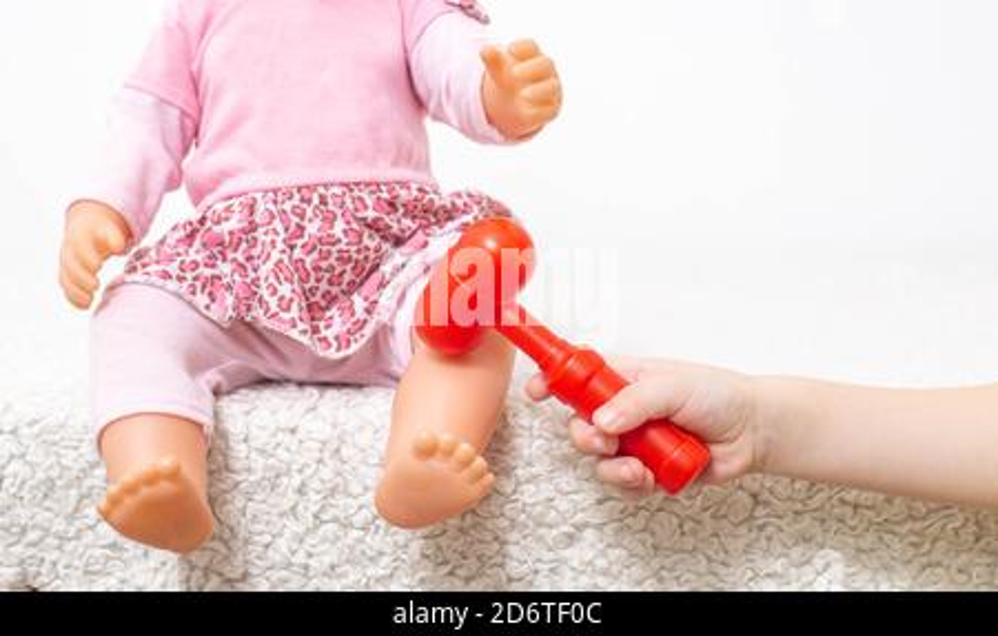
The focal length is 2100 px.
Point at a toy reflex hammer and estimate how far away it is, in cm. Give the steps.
Location: (562, 362)
Edge pixels: (444, 260), (695, 477)
Apparent size = √((695 − 444)² + (477 − 260)²) = 332 px
Real size ≈ 13.9 cm
Depth = focal length × real size / apparent size = 2100 × 13.9 / 332 = 87.9 cm
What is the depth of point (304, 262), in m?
0.968
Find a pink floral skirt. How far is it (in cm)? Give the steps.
Location: (309, 255)
Edge pixels: (118, 282), (504, 211)
Apparent size = √((504 − 118)² + (282 − 211)²) = 392 px
Real size ≈ 18.2 cm
Depth = focal length × real size / apparent size = 2100 × 18.2 / 392 = 97.5 cm
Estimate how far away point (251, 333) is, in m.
0.963
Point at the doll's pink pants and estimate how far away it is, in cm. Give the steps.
Location: (214, 357)
Edge pixels: (92, 360), (411, 353)
Apparent size = √((411 − 92)² + (360 − 353)²) = 319 px
Real size ≈ 14.2 cm
Depth = focal length × real size / apparent size = 2100 × 14.2 / 319 = 93.5 cm
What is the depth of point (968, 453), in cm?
88.4
